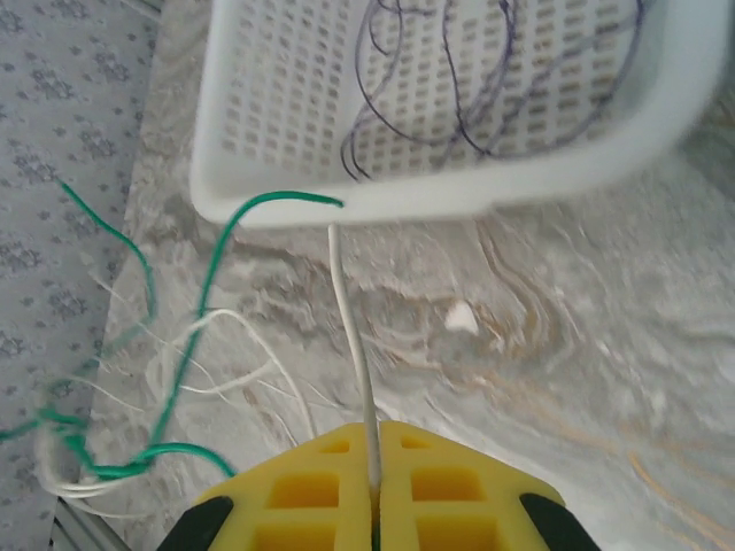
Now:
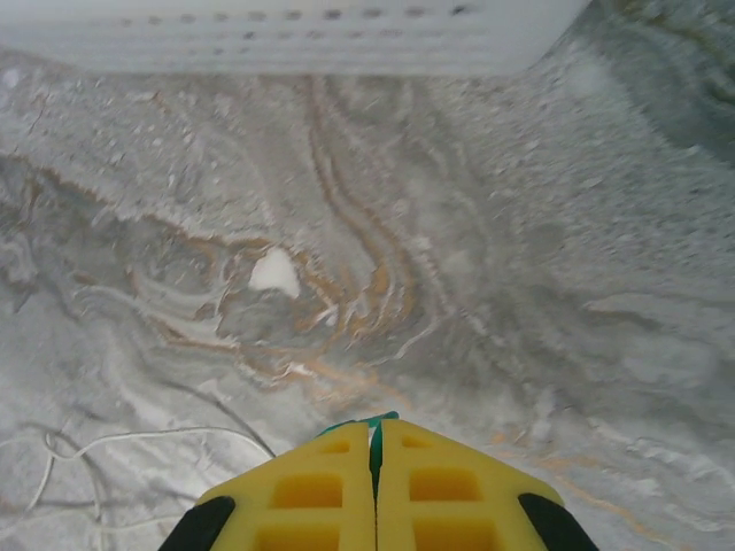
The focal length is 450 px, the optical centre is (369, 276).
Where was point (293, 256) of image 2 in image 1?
[472, 306]
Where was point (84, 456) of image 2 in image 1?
hidden
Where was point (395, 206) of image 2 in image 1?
[538, 269]
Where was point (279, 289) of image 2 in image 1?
[464, 329]
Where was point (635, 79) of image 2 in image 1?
[709, 165]
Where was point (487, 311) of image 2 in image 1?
[609, 338]
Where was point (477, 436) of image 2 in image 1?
[608, 426]
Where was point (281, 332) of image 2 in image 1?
[468, 356]
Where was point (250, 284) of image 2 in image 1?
[446, 326]
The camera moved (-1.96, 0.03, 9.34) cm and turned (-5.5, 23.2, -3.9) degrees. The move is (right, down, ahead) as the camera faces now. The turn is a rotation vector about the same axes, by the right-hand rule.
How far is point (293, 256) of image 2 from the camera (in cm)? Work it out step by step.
In image 1: (472, 306)
Lens distortion: small
Without the rotation = (472, 306) rotated by (5.5, -23.2, 3.9) degrees = (286, 263)
Disparity in x = 286 − 293 = -7 px, too small to triangulate
Depth ≈ 17.0 cm
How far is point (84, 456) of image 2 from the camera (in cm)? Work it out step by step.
In image 1: hidden, so can't triangulate
Depth ≈ 18.9 cm
